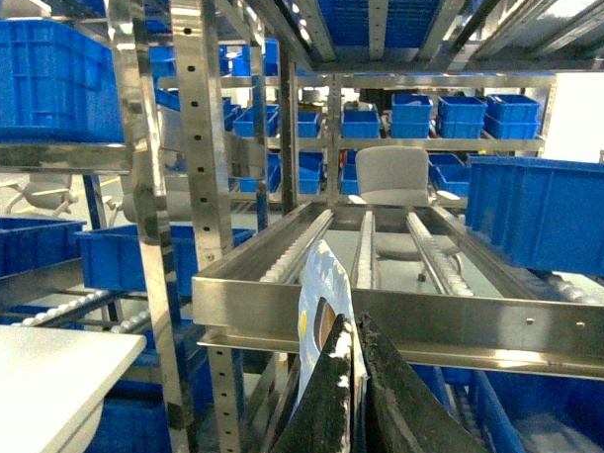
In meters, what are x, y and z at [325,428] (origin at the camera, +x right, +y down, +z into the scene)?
(0.004, 0.032, 0.062)

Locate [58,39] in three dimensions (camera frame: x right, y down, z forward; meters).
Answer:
(-0.368, -0.285, 0.624)

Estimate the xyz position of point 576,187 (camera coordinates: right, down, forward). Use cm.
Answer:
(42.0, -6.0, 59.1)

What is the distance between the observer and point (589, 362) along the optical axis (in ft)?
1.649

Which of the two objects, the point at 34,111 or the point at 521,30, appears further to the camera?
the point at 521,30

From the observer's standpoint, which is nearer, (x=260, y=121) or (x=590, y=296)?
(x=590, y=296)

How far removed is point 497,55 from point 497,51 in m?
0.073

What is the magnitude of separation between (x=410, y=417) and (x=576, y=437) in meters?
1.262

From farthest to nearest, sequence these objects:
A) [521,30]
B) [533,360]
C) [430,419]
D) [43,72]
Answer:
[521,30]
[43,72]
[533,360]
[430,419]

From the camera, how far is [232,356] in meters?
0.769

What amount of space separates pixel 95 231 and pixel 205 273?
0.851 meters

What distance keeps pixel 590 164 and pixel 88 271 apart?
1263 millimetres

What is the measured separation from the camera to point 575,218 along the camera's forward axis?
604 mm

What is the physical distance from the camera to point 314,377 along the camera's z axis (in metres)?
0.072

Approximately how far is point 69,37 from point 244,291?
19.26 inches

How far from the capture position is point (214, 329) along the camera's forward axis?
0.620 m

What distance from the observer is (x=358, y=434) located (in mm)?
73

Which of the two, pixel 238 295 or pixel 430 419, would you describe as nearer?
pixel 430 419

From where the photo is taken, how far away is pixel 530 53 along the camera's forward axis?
1.117m

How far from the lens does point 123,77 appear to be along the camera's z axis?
1.926ft

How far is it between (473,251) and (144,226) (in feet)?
2.093

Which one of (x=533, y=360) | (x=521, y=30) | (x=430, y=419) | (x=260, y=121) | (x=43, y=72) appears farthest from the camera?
(x=260, y=121)

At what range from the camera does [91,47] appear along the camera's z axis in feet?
2.257
